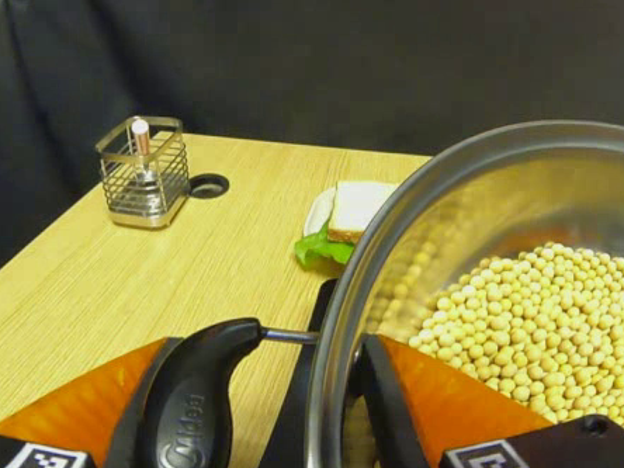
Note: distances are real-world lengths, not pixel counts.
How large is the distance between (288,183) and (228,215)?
0.314 feet

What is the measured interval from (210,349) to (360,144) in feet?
1.830

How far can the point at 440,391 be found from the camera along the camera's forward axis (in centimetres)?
11.7

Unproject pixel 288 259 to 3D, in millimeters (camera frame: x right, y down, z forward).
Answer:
(-21, 28, 418)

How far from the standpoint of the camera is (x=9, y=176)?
0.601m

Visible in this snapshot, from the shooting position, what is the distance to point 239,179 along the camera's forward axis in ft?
1.734

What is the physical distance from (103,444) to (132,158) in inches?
13.38

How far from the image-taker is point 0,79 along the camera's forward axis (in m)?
0.536

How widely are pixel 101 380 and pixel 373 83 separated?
0.556 m

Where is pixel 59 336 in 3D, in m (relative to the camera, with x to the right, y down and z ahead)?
(-0.196, 0.105, 0.311)

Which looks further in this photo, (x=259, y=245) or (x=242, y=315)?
(x=259, y=245)

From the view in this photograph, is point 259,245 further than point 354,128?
No

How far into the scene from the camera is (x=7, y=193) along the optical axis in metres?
0.605

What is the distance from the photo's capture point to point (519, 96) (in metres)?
0.541

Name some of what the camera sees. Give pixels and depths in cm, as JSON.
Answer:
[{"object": "rack", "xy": [145, 170], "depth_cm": 39.7}, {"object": "black side handle", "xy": [191, 439], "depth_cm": 9.8}, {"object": "pot", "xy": [598, 262], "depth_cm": 21.5}]

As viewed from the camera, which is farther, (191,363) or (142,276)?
(142,276)

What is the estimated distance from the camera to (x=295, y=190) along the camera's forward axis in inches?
20.25

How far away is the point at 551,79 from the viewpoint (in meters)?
0.512
